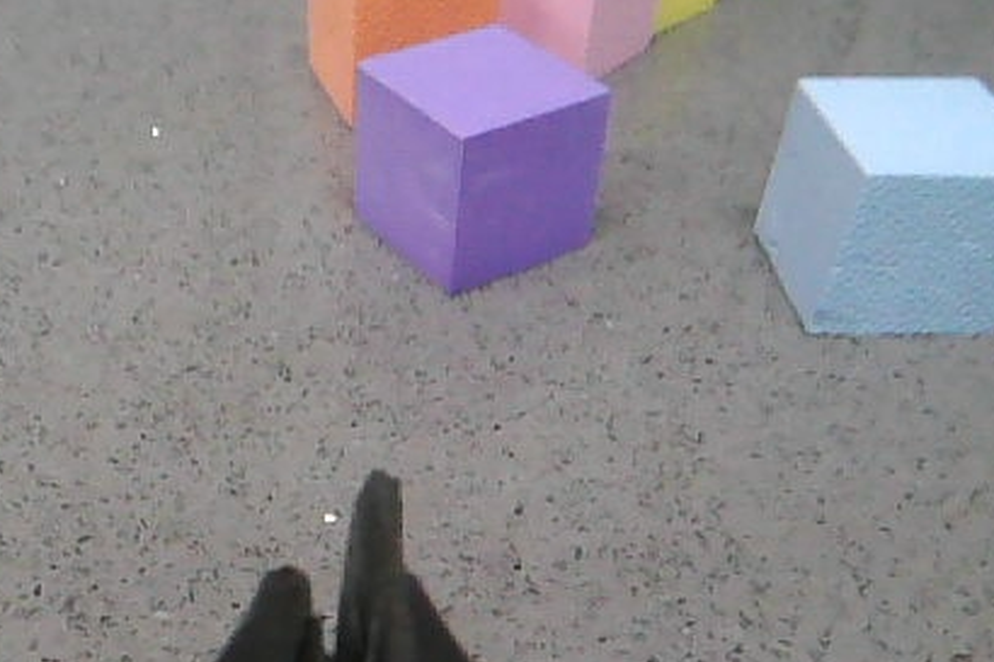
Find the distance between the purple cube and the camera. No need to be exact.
Around 0.36m
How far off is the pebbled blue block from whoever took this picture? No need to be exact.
Around 0.34m
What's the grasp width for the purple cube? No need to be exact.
Around 0.08m
